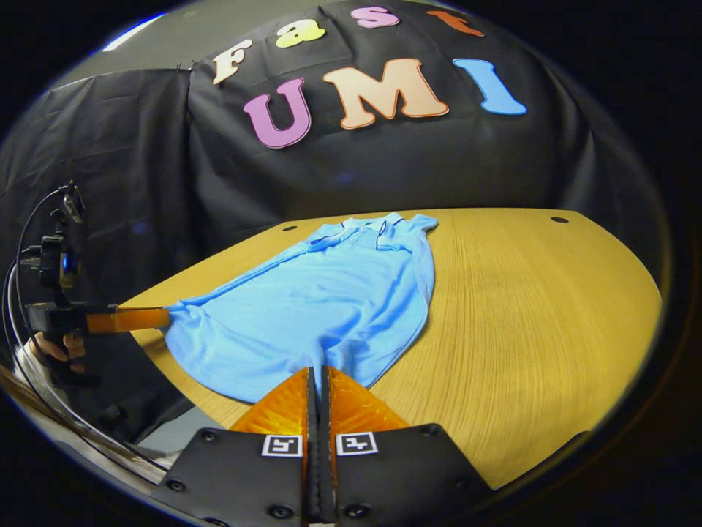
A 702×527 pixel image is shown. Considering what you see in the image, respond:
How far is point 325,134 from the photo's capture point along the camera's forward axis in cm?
68.8

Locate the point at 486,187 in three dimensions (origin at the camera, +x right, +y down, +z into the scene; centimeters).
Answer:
(44.4, -27.2, 62.5)

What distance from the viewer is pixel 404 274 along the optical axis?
33.6 cm

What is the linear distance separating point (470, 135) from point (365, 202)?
1.509 ft

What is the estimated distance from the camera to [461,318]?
225 mm

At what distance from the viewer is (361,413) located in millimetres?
89

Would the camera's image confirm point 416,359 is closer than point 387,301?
Yes

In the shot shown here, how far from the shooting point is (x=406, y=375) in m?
0.171

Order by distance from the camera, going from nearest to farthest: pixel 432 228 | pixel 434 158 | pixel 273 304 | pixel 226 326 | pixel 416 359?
pixel 416 359 < pixel 226 326 < pixel 273 304 < pixel 432 228 < pixel 434 158

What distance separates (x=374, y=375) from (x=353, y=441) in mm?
124

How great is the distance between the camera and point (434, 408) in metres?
0.132

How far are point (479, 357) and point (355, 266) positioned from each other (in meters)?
0.266

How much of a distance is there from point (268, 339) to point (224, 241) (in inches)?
38.14

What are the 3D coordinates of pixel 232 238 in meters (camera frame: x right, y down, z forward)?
(-0.555, -0.137, 1.006)

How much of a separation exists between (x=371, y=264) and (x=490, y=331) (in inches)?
9.18

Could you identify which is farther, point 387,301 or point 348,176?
point 348,176

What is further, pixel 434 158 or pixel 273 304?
pixel 434 158

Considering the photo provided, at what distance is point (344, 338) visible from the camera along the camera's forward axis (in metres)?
0.220

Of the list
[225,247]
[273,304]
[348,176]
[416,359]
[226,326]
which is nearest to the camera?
[416,359]

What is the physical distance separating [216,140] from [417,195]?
2.863 feet

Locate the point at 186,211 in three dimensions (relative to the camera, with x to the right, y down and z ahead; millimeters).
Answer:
(-724, -273, 839)

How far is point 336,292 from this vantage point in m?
0.318

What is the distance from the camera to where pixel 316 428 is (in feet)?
0.247
